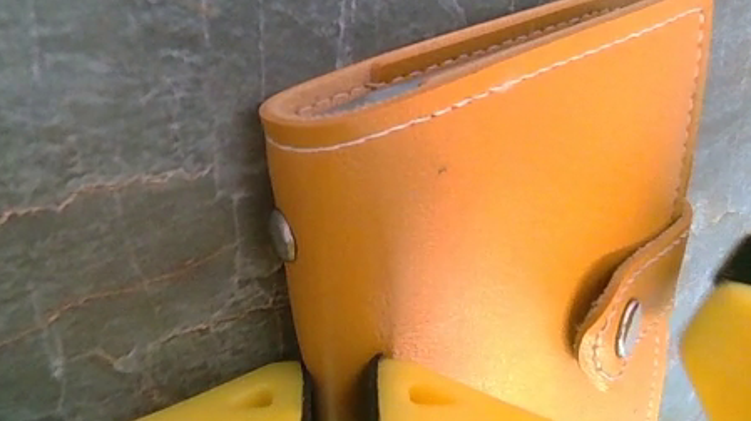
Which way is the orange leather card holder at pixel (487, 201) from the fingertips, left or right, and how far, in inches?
Right 0.8 in.
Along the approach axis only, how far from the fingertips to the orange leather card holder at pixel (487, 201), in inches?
0.2 in.
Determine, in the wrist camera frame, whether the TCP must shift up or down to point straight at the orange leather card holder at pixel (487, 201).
Up.
